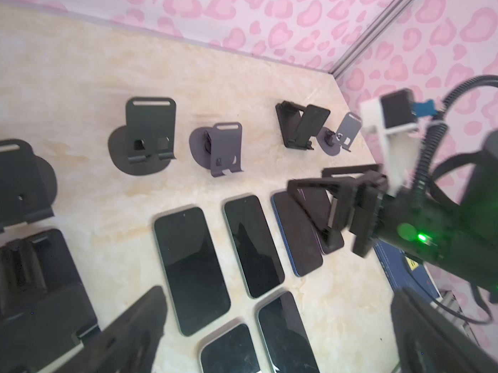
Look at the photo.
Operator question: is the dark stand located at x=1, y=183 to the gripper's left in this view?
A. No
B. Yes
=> B
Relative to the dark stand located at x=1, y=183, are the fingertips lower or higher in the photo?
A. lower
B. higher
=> A
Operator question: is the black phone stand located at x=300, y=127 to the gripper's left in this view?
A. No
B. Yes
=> A
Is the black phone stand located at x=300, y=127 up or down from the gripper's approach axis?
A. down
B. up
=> A
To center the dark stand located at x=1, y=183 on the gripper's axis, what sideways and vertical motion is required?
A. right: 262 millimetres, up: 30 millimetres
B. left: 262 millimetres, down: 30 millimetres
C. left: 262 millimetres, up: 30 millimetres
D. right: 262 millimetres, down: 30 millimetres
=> B
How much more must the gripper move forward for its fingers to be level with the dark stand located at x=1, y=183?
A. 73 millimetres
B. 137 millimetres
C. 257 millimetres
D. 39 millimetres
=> B
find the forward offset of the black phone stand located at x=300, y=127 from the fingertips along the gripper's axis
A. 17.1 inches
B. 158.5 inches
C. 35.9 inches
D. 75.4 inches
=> A
